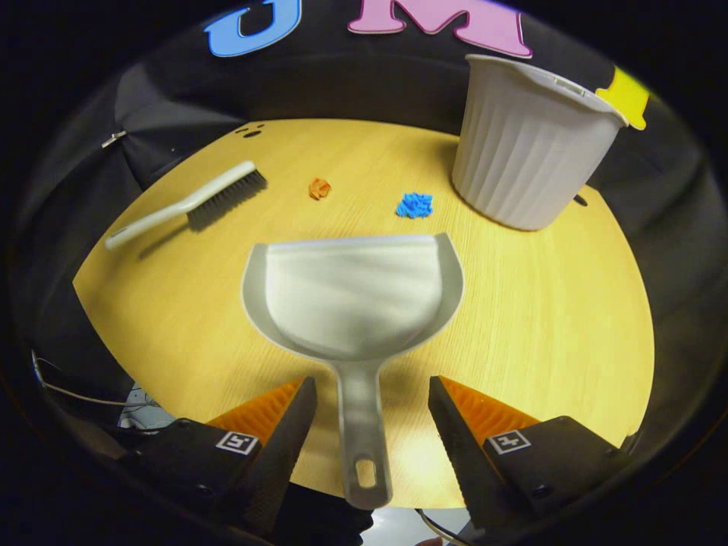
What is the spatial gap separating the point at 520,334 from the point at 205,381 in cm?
32.7

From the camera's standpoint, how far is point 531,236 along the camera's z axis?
0.292 meters

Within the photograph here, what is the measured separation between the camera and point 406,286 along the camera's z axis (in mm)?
238

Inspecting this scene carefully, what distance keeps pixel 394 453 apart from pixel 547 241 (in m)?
0.366

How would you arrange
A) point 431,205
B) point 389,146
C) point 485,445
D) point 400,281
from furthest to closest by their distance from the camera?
1. point 389,146
2. point 431,205
3. point 400,281
4. point 485,445

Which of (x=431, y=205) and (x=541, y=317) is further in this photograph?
(x=431, y=205)

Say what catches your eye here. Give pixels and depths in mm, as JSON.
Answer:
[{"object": "bin", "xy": [531, 143], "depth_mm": 176}, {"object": "dustpan", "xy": [353, 299], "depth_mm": 233}, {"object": "desk", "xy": [553, 318], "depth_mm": 216}]

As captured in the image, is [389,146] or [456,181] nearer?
[456,181]

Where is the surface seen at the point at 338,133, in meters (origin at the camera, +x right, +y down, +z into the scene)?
(-0.065, -0.384, 0.498)

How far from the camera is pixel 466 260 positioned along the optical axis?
266 mm

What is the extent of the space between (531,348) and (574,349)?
7.3cm

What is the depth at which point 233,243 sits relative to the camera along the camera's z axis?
28.2 centimetres

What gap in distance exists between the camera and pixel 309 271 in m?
0.250

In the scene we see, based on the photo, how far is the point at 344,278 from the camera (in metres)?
0.246

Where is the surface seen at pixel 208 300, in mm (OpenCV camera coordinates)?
(-178, 34, 233)

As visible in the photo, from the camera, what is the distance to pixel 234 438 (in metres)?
0.062

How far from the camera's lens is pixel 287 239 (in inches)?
11.16

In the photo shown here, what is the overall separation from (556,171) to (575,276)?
0.572 ft
